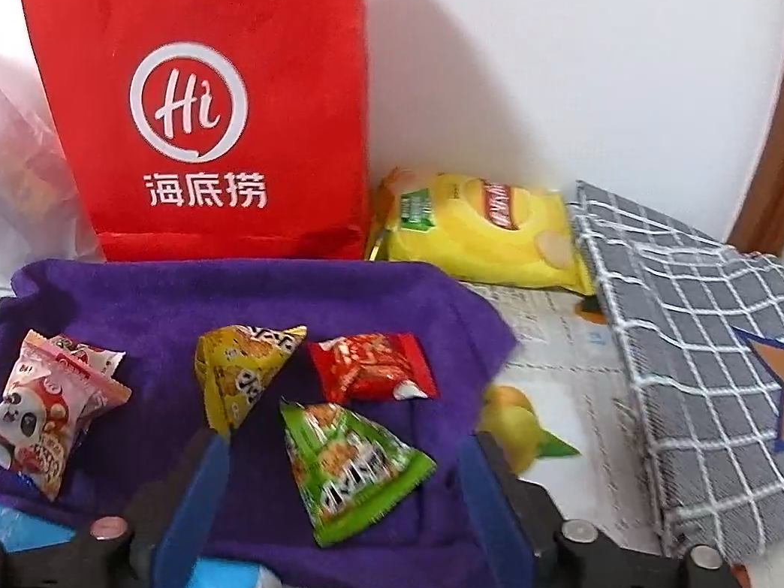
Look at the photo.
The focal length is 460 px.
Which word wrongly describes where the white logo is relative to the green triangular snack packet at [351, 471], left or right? Right
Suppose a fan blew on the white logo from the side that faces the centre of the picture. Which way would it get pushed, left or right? Left
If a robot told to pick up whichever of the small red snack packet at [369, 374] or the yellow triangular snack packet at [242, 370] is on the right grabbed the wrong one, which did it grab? The yellow triangular snack packet
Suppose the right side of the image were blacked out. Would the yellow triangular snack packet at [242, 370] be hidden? No
